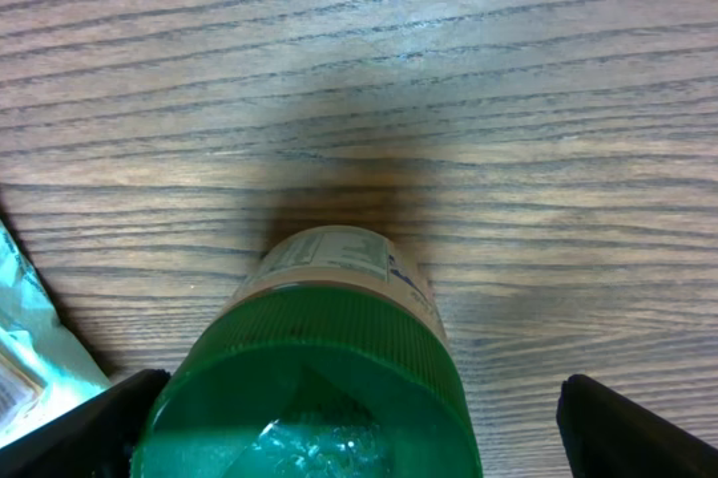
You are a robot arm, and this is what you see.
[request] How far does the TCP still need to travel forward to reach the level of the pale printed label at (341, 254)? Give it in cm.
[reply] 2.9 cm or so.
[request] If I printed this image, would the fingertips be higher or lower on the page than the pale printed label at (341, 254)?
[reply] In the image, the fingertips appear lower than the pale printed label at (341, 254).
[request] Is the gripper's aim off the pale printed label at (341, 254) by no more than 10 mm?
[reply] No.
